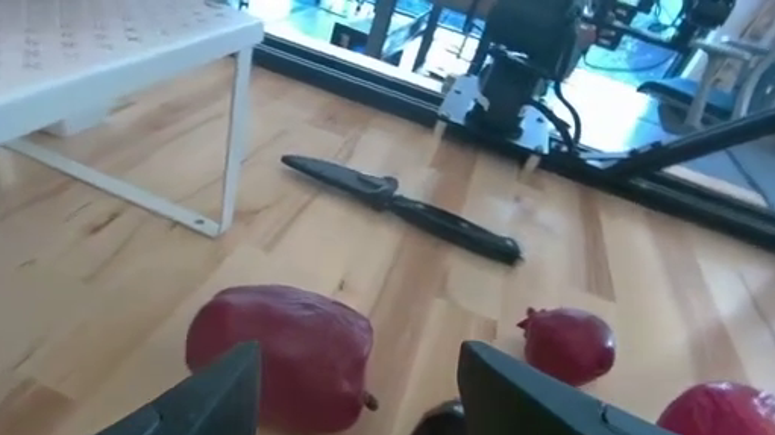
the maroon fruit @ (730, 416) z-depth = 9 inches
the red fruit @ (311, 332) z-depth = 8 inches
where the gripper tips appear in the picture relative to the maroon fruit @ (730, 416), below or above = above
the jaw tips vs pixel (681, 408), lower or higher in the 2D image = higher
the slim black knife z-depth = 16 inches
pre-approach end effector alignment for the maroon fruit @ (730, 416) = right: 7 inches, down: 3 inches
